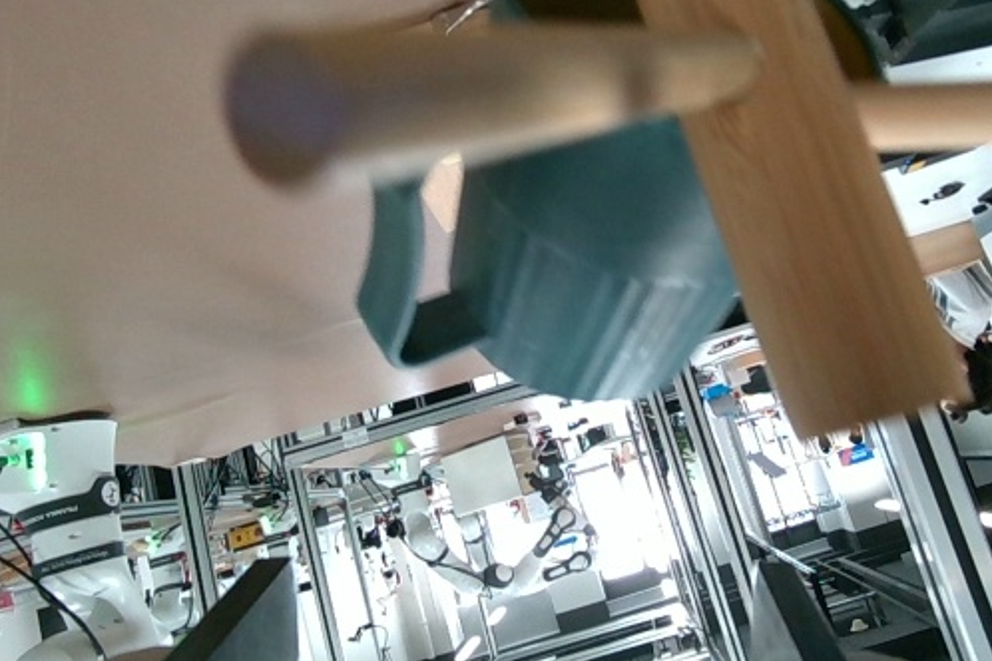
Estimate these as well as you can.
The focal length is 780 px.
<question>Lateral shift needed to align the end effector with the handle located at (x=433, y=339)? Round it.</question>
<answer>Left by 2 cm</answer>
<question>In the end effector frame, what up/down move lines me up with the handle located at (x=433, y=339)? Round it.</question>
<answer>Up by 5 cm</answer>
